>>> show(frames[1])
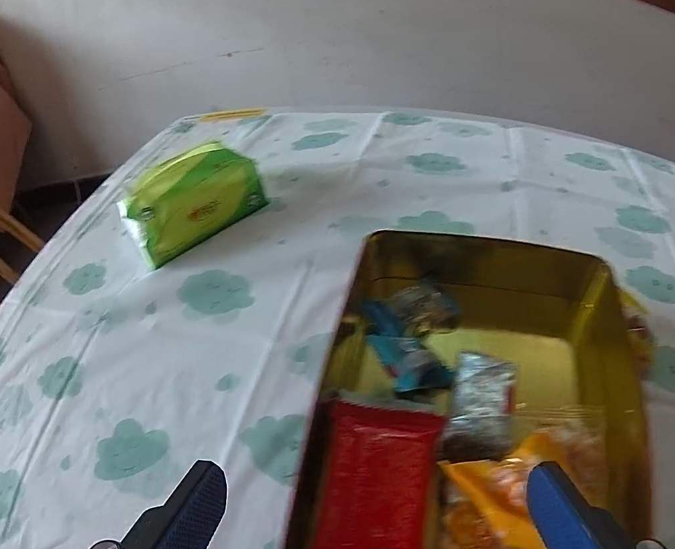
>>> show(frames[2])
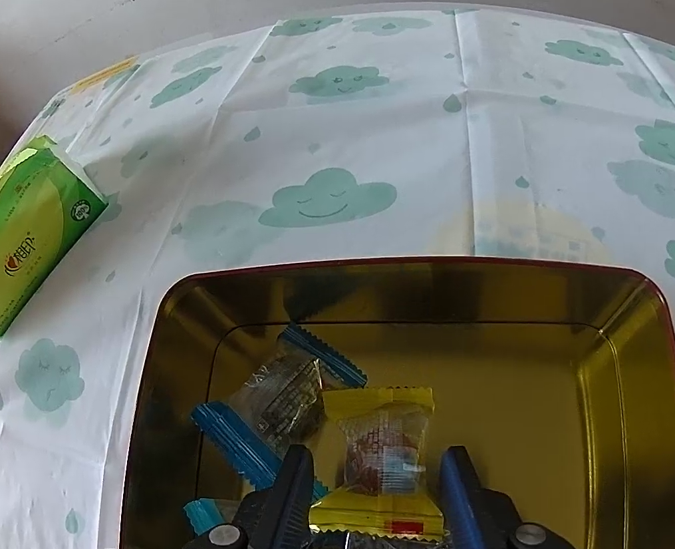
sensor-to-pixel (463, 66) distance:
26.3 centimetres
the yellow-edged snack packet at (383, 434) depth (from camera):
12.4 centimetres
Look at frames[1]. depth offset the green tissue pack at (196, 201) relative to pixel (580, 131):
-65.9 centimetres
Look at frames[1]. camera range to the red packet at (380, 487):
17.8 centimetres
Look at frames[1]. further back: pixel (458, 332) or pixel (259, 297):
pixel (259, 297)
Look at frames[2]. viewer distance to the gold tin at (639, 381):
11.2 centimetres
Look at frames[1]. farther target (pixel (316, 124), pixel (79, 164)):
pixel (79, 164)
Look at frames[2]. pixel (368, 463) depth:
11.6 centimetres
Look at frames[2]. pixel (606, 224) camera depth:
17.6 centimetres
